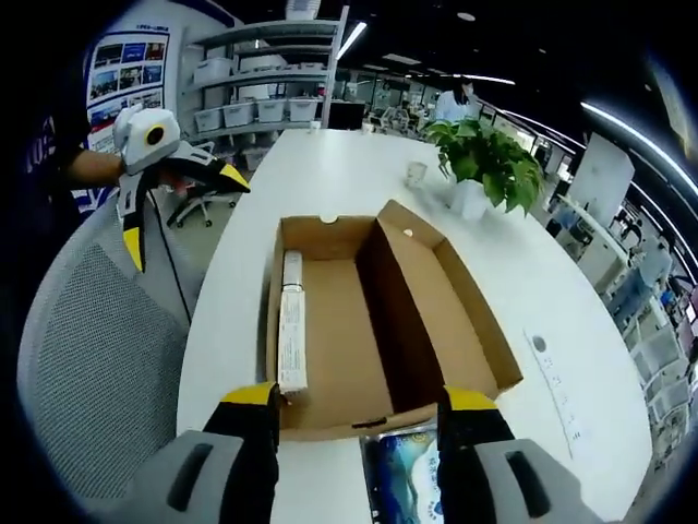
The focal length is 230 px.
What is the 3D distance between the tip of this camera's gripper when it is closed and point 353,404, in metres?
0.143

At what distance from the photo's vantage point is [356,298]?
35.0cm

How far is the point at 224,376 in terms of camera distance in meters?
0.232

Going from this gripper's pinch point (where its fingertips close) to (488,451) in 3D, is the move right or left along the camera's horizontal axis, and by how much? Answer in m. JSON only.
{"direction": "right", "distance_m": 0.028}

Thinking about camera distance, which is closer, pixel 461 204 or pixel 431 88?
pixel 461 204

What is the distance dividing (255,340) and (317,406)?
0.120 meters

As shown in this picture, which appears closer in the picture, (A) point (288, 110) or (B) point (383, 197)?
(B) point (383, 197)

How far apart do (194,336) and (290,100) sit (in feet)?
7.579

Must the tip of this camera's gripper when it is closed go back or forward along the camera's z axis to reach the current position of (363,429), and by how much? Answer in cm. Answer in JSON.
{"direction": "forward", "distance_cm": 3.6}

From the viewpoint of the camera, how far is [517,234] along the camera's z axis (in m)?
0.654

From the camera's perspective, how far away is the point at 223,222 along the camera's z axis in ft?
5.715

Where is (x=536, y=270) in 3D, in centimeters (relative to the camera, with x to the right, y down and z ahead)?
(50.2, -3.0, 51.7)

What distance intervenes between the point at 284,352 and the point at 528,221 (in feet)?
3.441

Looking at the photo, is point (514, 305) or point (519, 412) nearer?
point (519, 412)

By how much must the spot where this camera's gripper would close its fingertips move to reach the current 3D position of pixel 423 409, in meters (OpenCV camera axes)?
(0.041, 0.051, 0.037)

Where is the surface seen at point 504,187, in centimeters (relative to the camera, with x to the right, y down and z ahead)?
(38.1, -24.7, 48.5)

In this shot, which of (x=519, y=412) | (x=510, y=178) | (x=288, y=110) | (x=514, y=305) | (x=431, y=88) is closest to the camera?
(x=519, y=412)

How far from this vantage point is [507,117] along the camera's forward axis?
154.95 inches

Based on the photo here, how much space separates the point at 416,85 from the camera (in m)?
4.614

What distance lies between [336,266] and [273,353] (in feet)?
0.717

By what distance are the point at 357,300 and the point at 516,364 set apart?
10.10 inches

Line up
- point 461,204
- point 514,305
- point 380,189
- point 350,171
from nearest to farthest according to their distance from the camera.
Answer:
point 514,305 < point 461,204 < point 380,189 < point 350,171

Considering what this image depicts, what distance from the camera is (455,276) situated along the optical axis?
1.255 ft

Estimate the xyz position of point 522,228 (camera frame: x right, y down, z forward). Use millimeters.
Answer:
(623, -199, 706)

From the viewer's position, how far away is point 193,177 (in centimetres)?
21.8

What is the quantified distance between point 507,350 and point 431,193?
594 millimetres

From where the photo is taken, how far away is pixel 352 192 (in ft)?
2.017
